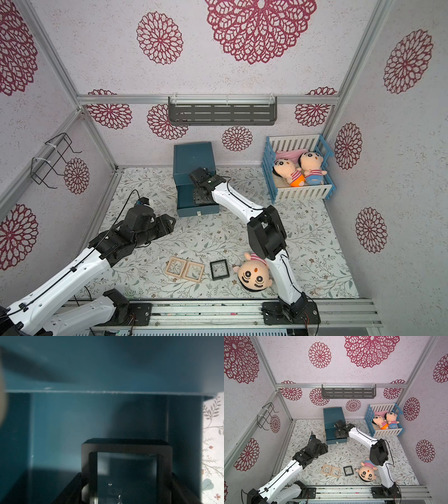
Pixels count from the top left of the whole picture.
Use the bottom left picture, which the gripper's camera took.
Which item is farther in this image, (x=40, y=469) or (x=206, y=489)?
(x=206, y=489)

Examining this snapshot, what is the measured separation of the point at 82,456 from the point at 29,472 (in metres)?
0.12

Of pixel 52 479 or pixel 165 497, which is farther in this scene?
pixel 52 479

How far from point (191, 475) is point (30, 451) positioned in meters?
0.18

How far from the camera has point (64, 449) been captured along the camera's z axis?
5.71 inches

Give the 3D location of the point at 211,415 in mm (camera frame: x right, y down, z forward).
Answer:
(194, -7, 184)

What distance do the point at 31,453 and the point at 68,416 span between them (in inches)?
2.60

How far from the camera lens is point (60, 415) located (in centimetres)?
14.6

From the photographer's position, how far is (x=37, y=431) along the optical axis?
0.15 m

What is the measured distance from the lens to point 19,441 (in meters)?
0.14

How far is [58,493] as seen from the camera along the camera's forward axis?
146 mm

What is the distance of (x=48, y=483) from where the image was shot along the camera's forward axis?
14.8cm

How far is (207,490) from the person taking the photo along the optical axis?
17.8 centimetres

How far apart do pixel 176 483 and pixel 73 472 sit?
0.12 meters

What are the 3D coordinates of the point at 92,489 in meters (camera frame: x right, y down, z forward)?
(-0.014, 0.050, 0.086)

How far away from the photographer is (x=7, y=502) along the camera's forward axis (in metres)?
0.13

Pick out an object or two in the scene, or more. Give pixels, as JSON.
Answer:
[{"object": "held black box", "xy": [126, 445]}]

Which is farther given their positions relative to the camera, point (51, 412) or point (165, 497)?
point (51, 412)
